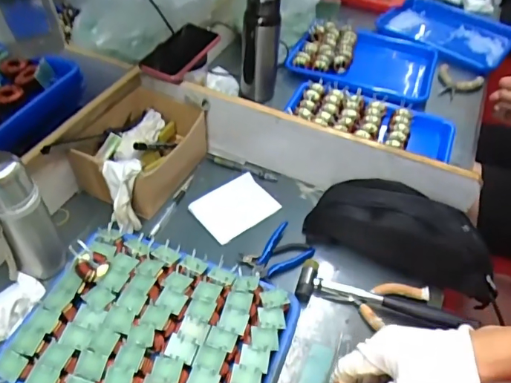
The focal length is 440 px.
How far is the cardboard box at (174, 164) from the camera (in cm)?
76.3
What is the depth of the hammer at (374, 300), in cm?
63.3
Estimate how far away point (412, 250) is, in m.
0.639
